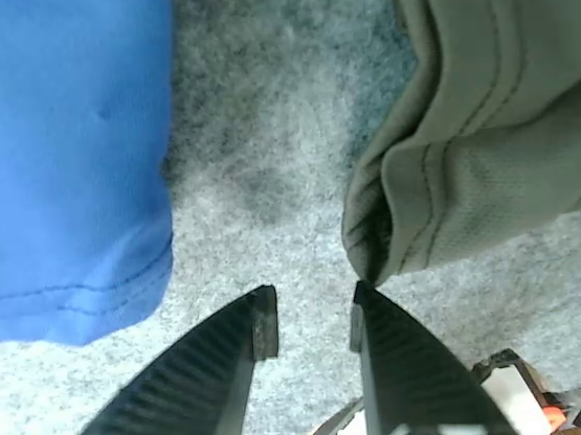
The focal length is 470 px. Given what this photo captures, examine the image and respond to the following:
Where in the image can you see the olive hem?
(496, 128)

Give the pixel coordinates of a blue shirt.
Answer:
(68, 128)

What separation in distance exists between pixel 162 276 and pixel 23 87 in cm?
4.9

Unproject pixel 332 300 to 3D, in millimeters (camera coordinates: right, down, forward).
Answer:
(14, 28, 158)

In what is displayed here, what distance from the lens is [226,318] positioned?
0.116 m

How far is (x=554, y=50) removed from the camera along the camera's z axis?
11.1 cm

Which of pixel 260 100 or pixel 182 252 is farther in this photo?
pixel 182 252

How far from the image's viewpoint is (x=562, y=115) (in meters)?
0.122

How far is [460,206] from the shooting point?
0.419 ft

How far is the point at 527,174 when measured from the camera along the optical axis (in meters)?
0.123

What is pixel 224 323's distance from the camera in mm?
114

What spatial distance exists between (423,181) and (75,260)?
0.085 meters

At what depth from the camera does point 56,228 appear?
0.082m

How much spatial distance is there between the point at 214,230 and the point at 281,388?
0.276ft

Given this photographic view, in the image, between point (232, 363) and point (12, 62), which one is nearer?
point (12, 62)

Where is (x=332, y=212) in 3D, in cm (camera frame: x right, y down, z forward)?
(1.2, -0.1, 13.6)

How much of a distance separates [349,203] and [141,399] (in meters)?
0.070

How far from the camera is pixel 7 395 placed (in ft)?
0.538

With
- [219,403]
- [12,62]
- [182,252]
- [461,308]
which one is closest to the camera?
[12,62]
